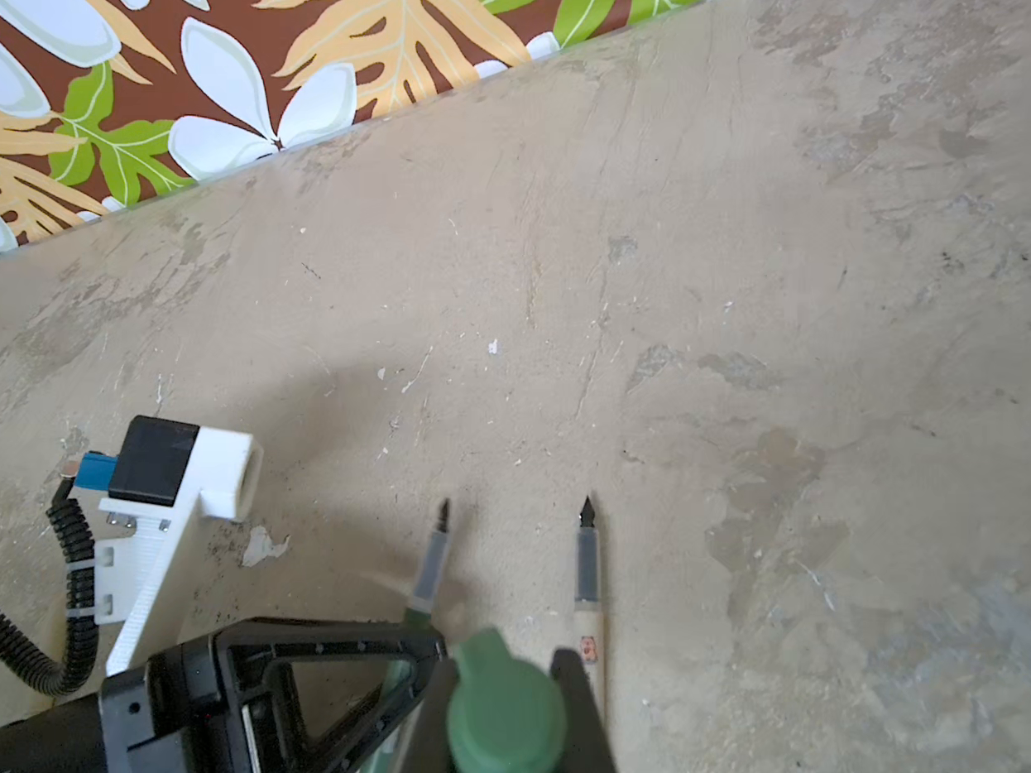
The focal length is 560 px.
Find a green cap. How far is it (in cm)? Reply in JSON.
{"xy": [505, 706], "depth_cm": 6.7}
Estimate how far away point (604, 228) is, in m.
0.314
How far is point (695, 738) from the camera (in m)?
0.194
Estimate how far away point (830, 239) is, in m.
0.258
